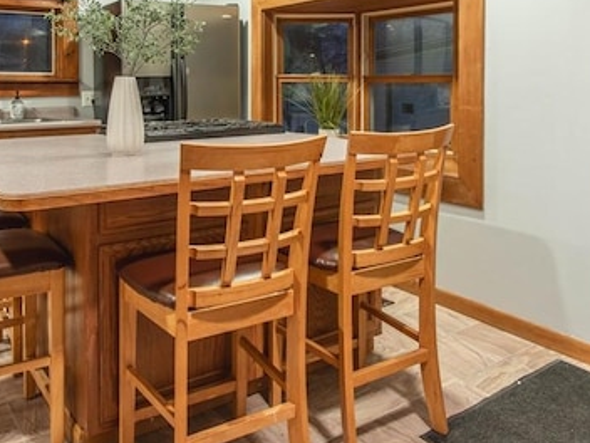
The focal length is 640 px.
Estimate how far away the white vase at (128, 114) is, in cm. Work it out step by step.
Edges: (125, 75), (125, 153)
True size: about 30.2 cm
Apparent size = 153 - 75 = 78 px
Depth = focal length * true size / apparent size = 640 * 30.2 / 78 = 247.8 cm
